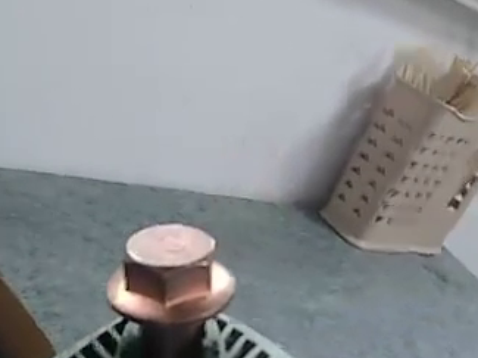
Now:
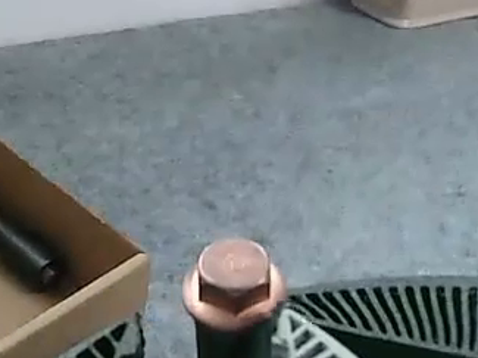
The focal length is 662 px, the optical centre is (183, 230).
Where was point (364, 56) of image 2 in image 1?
[323, 264]
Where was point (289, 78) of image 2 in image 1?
[254, 267]
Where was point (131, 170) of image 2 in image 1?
[96, 316]
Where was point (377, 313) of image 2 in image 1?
out of view
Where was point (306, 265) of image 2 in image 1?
out of view
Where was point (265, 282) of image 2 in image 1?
moved
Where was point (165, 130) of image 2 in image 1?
hidden
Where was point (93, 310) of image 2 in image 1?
out of view
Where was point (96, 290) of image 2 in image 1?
out of view
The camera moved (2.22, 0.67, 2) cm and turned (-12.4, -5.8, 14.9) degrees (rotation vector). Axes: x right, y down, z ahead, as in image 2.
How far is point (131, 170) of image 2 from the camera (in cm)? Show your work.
Match in image 1: (96, 316)
Lens distortion: small
Corrected for the turn = (96, 316) rotated by (12.4, 5.8, -14.9) degrees = (170, 184)
Parallax in x = 170 − 131 = 39 px
Pixels from centre = 170 − 183 = -13 px
Depth = (focal length × move right − pixels from centre × move ahead) / parallax = (662 × 2.22 − (-13) × 2) / 39 = (1469.64 − (-26)) / 39 = 1495.64 / 39 = 38.3 cm
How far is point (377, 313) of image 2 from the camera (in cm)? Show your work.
Match in image 1: out of view, so can't triangulate
Depth ≈ 14.9 cm
